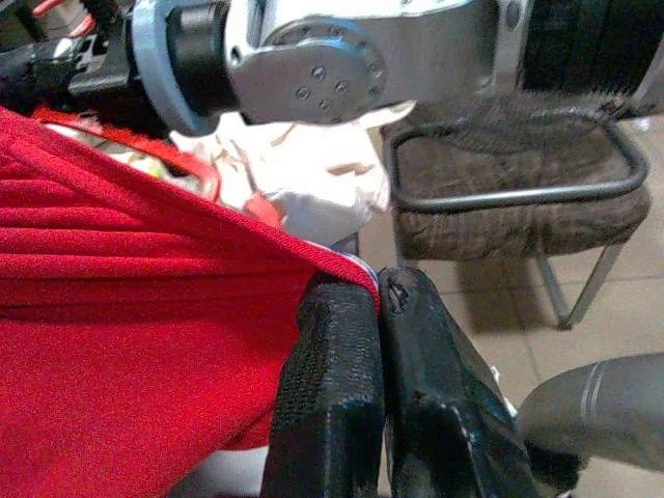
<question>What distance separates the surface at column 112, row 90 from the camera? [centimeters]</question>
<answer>approximately 17.6 centimeters</answer>
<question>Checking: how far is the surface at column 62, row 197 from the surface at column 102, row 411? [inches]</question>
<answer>approximately 2.7 inches</answer>
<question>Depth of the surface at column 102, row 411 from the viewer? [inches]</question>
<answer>approximately 5.2 inches</answer>
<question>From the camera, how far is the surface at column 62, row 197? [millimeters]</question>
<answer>approximately 136 millimeters</answer>
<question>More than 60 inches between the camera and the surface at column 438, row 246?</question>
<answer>no</answer>
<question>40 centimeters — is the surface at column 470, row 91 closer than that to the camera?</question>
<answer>yes</answer>
